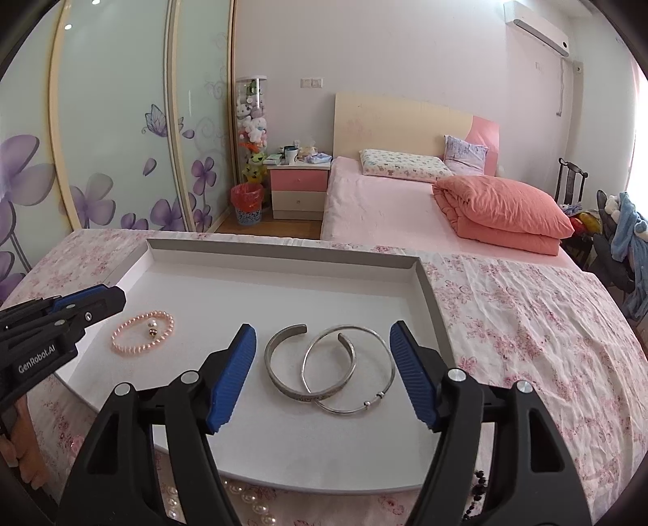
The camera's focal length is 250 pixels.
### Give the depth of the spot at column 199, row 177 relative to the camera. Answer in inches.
58.9

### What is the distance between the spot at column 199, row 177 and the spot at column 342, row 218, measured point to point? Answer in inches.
43.4

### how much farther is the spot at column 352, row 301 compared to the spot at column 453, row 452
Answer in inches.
7.5

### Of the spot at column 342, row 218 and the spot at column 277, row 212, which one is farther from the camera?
spot at column 277, row 212

